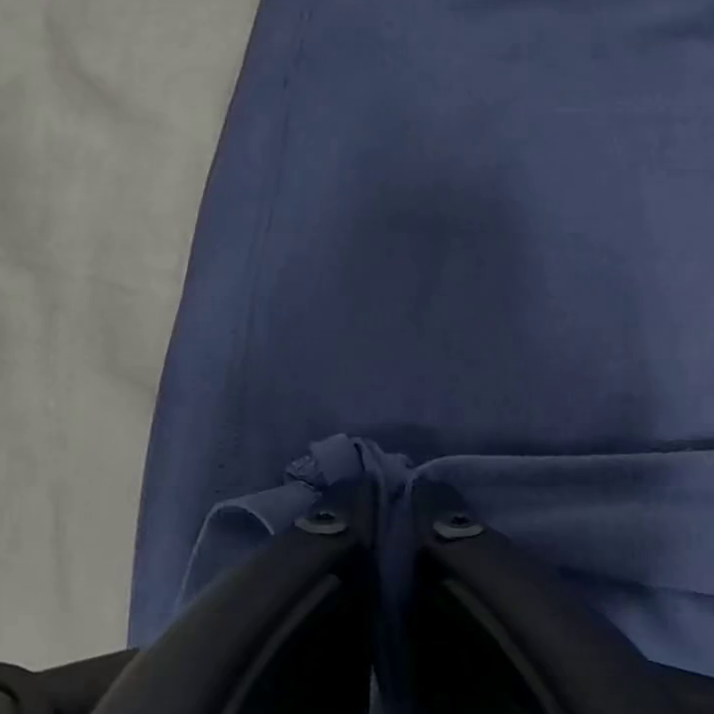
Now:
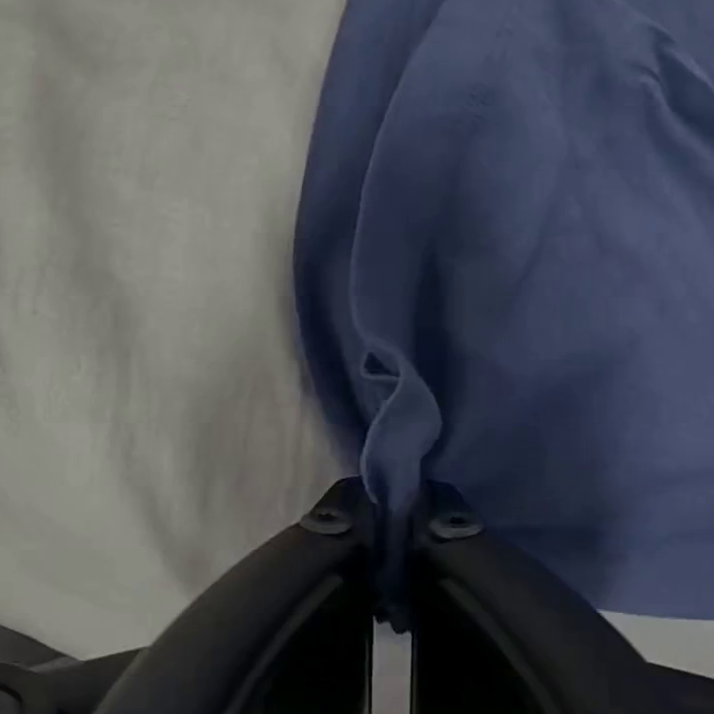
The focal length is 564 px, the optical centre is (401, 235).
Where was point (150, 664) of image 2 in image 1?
on the gripper
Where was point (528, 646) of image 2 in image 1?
on the gripper
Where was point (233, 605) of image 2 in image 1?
on the gripper
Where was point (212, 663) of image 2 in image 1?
on the gripper
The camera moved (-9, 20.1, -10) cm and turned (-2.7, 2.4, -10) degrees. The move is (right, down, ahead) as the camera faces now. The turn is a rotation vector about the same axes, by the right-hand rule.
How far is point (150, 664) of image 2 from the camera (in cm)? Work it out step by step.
In image 1: it moves with the camera, so can't triangulate
Depth: about 4.9 cm
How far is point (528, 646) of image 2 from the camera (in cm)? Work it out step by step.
In image 1: it moves with the camera, so can't triangulate
Depth: about 5.6 cm
